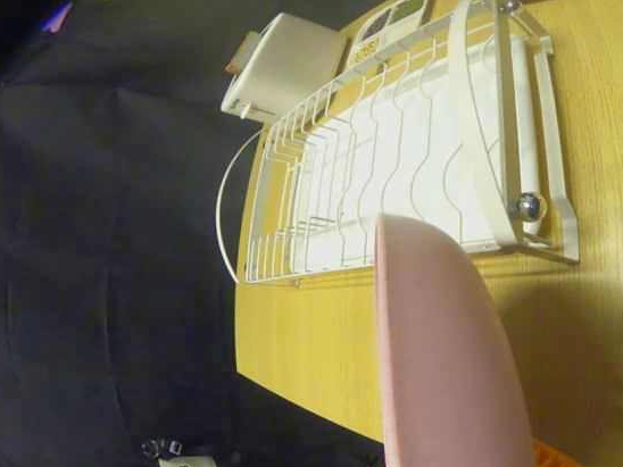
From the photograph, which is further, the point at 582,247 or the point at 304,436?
the point at 304,436

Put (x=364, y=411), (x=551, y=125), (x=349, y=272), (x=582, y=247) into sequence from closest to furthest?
(x=582, y=247), (x=551, y=125), (x=364, y=411), (x=349, y=272)

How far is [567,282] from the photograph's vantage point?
7.52 inches

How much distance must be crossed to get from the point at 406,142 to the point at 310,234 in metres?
0.198

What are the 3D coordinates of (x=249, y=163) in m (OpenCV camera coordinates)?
(-0.216, -0.256, 1.186)

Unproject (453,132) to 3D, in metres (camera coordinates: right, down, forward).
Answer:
(0.123, -0.113, 0.326)

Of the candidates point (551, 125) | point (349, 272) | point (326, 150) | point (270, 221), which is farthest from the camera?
point (270, 221)

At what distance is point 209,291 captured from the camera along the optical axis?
3.503ft

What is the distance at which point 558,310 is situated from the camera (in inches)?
7.54

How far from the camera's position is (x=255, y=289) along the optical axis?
689 mm

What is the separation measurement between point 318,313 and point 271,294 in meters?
0.171

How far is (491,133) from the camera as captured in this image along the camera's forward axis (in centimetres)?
27.5

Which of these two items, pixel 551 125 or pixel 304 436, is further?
pixel 304 436

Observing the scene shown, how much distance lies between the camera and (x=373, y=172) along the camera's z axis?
1.385 ft

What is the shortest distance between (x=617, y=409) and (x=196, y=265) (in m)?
1.064

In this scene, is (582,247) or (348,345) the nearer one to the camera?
(582,247)

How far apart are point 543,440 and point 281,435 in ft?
3.498

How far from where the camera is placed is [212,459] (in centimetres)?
91.7

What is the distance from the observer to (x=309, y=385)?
1.480 feet

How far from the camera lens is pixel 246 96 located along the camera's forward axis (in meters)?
0.552

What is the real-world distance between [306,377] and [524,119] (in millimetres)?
423

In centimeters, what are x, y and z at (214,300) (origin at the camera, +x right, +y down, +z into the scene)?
(-29.9, 20.2, 107.0)

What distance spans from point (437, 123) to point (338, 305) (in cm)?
25.1
